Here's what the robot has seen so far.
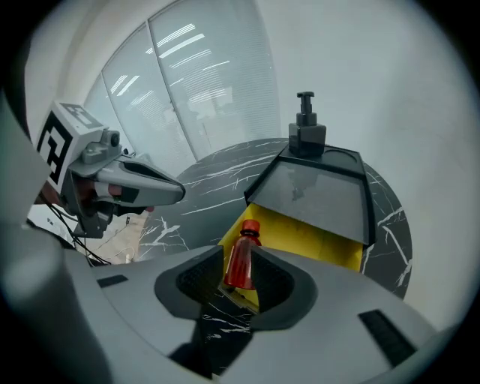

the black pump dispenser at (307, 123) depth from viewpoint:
19.8 centimetres
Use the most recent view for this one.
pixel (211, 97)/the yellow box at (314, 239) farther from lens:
pixel (211, 97)
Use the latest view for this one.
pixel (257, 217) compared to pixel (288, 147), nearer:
pixel (257, 217)
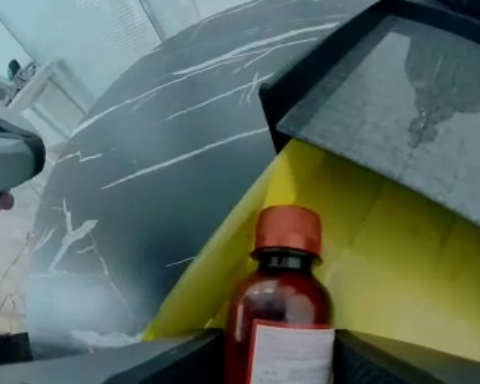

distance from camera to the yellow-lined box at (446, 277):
7.8 centimetres
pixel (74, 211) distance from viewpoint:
23.0 centimetres
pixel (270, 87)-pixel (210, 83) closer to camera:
pixel (270, 87)
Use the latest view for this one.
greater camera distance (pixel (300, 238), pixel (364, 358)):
pixel (300, 238)
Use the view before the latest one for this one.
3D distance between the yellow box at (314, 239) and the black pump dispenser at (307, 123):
23.0 centimetres
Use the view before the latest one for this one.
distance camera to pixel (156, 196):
11.1 centimetres
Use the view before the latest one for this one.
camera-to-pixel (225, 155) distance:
52.9 centimetres
